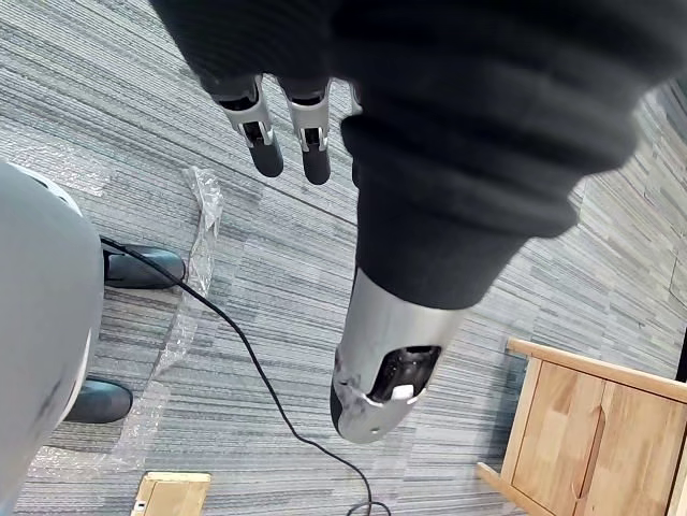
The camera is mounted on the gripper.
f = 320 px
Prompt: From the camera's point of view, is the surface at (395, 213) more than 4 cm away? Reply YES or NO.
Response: YES

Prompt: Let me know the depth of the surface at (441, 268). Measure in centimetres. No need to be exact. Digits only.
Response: 6

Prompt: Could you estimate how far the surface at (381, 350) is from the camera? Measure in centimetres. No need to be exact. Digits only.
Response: 8

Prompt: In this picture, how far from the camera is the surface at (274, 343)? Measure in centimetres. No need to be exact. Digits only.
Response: 63

